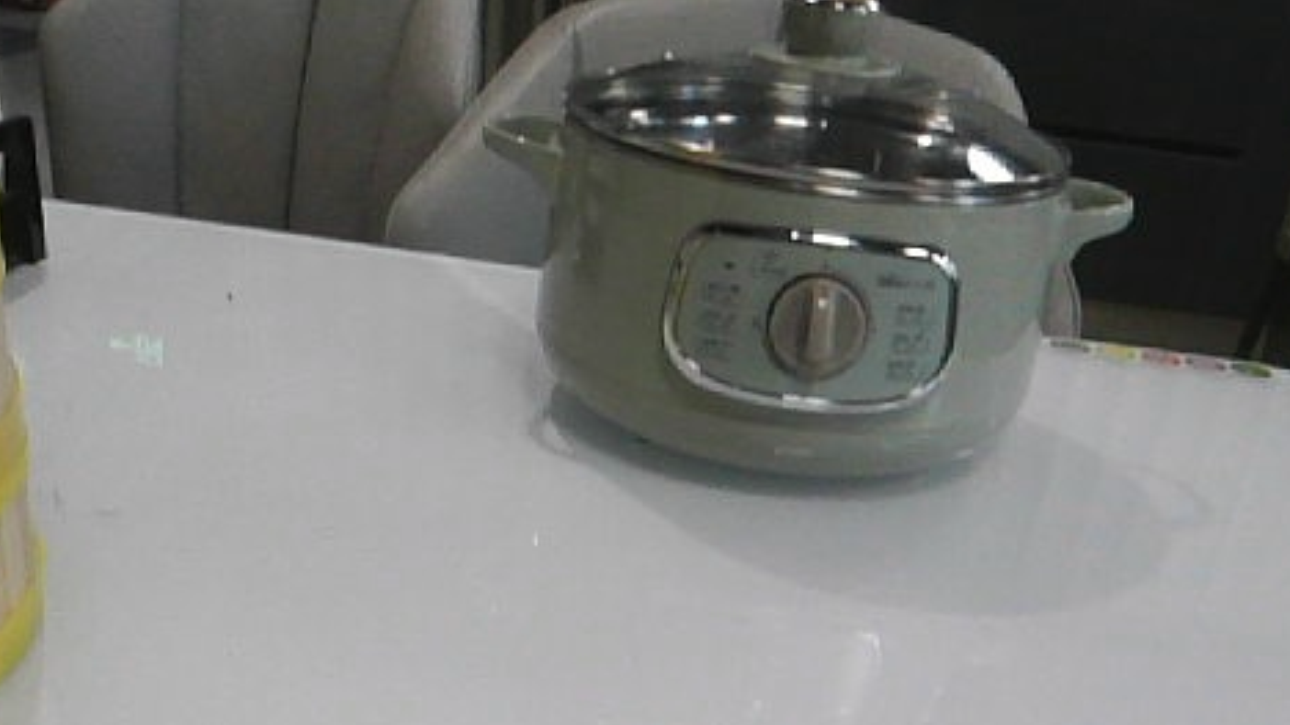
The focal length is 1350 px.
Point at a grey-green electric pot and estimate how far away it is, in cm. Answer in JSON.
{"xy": [809, 243], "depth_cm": 54.3}
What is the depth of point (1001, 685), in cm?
48.2
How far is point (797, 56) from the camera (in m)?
0.620
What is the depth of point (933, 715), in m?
0.458
